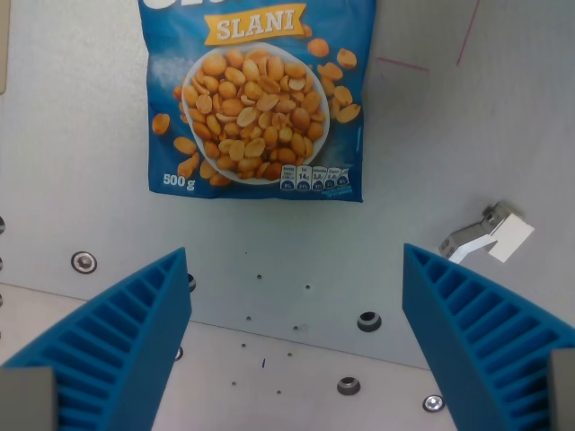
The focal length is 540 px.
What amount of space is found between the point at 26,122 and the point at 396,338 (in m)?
0.337

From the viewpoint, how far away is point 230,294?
0.449m

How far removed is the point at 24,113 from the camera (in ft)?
1.253

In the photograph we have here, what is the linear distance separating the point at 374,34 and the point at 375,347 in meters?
0.261

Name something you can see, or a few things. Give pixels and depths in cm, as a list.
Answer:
- grey metal plate (81, 162): 39.8 cm

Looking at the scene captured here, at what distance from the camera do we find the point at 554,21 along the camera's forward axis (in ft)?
1.168

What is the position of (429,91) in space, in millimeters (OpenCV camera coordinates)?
(95, -90, 375)

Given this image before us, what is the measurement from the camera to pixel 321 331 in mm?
467

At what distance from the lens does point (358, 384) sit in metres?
0.493

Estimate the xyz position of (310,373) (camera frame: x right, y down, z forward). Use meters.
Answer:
(0.018, 0.136, 0.487)

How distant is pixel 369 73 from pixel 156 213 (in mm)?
188

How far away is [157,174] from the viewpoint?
38.9 cm

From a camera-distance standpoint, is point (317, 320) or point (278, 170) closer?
point (278, 170)

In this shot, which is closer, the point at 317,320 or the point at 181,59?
the point at 181,59

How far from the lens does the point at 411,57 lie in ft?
1.197

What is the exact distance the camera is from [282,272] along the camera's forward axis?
0.440 meters

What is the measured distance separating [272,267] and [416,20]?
21.0 cm
